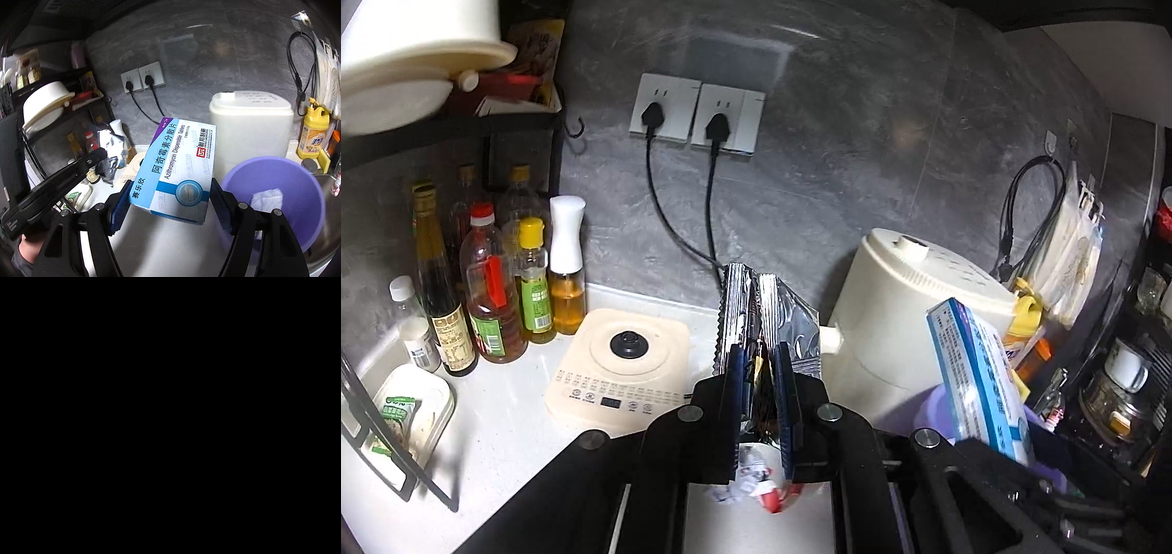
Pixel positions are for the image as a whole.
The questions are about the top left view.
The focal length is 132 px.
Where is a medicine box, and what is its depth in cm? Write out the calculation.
Location: (177, 168)
Edge pixels: (142, 162), (212, 176)
Apparent size = sqrt((212 - 142)^2 + (176 - 162)^2) = 71 px
Real size ≈ 6.4 cm
Distance from the camera = focal length * real size / apparent size = 132 * 6.4 / 71 = 11.9 cm
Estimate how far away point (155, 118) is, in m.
0.520
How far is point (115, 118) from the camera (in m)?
0.578
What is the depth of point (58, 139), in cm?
43.3
